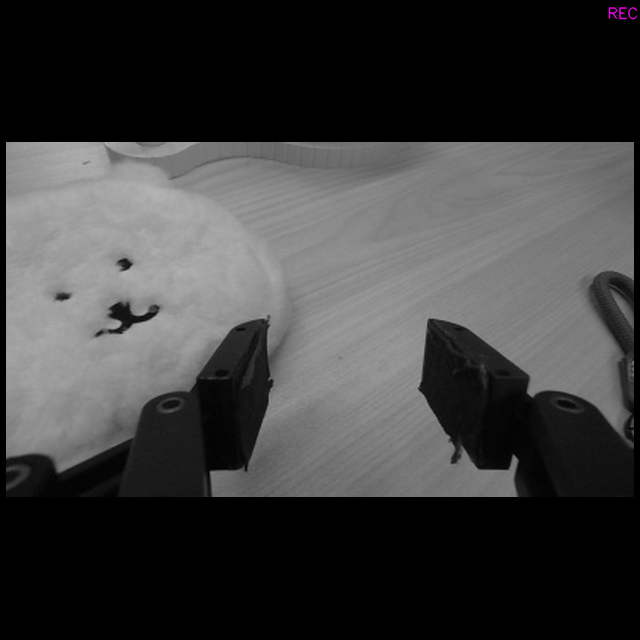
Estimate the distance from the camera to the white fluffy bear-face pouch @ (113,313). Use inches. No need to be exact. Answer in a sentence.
Its depth is about 5 in.
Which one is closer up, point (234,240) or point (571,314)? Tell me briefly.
Should be point (234,240).
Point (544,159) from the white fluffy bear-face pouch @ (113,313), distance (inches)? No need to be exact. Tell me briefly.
approx 15 in
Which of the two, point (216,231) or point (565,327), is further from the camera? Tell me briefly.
point (565,327)
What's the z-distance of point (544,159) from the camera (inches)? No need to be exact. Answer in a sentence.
It's about 12 in away.
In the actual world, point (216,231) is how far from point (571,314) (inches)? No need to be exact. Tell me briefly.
Roughly 8 in in a straight line.
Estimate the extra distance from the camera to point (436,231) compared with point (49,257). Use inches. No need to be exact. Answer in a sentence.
Point (436,231) is 4 in farther back.
